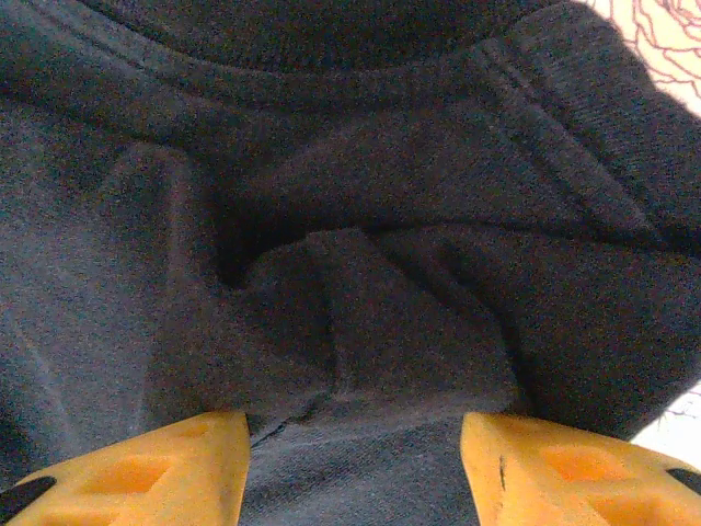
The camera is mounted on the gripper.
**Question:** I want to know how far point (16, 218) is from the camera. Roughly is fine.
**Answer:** Roughly 11 centimeters

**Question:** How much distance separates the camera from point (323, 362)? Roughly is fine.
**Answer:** Roughly 8 centimeters

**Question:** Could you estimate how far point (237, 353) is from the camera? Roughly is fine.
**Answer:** Roughly 8 centimeters

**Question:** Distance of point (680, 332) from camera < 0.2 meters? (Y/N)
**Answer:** Y

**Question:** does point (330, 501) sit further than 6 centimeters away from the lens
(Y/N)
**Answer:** Y

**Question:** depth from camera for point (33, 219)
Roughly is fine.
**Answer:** Roughly 11 centimeters

